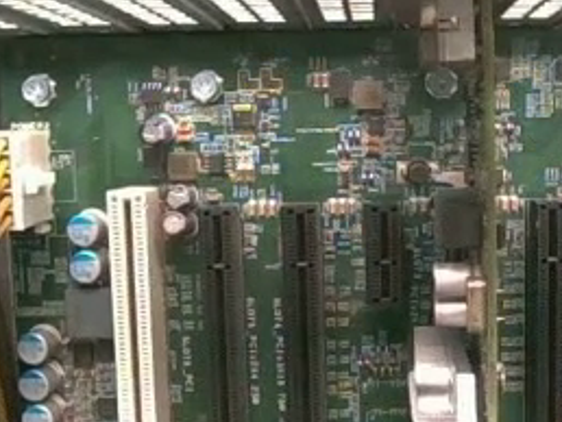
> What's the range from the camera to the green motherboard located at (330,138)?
Approximately 22.0 cm.
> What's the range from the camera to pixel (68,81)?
Approximately 22.7 cm.
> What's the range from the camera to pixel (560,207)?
Approximately 20.8 cm.
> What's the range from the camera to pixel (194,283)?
Approximately 22.7 cm.
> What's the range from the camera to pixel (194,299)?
Approximately 22.7 cm.
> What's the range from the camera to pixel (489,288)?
Approximately 15.3 cm.
